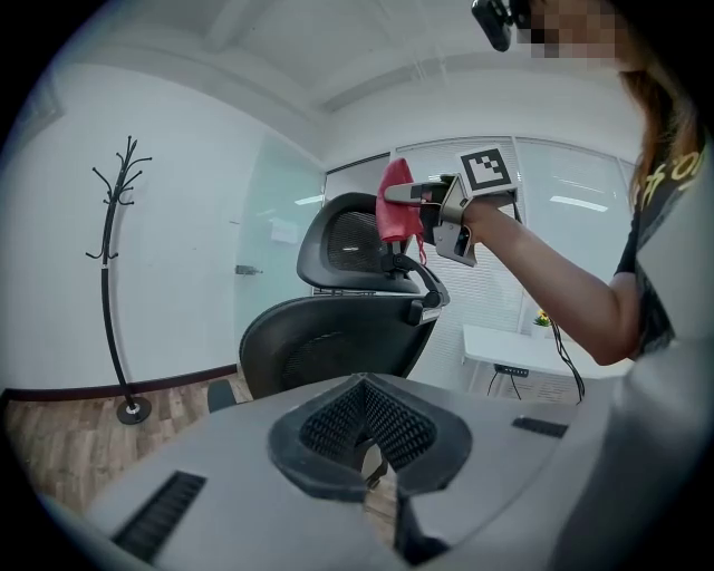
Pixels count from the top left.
Point (348, 311) and point (367, 182): which is further from the camera?
=> point (367, 182)
Can you see whether point (451, 358) or point (335, 151) is farther from the camera?
=> point (335, 151)
Give the depth of point (441, 199) relative to the camera. Use feet.
=> 0.7
Distance of point (367, 182) relative to point (441, 199), in feet?
=> 5.7
